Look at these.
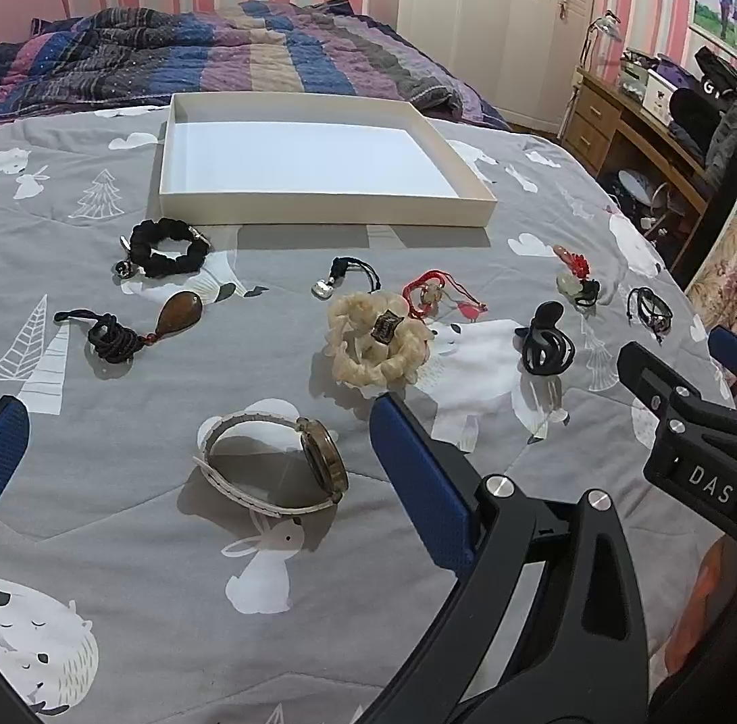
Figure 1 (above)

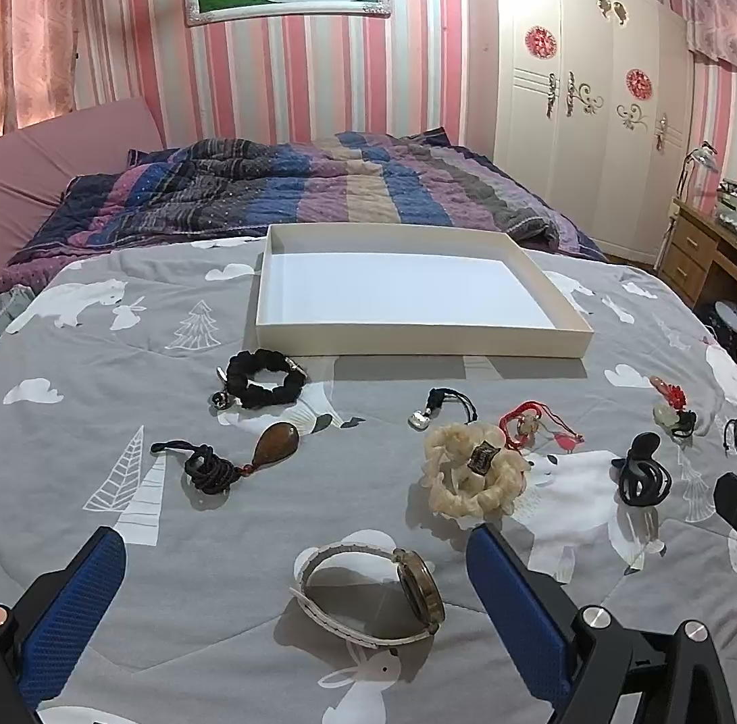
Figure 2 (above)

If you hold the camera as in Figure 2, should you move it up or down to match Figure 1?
down
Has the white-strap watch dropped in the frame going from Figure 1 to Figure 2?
yes
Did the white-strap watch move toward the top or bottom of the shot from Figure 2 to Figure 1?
top
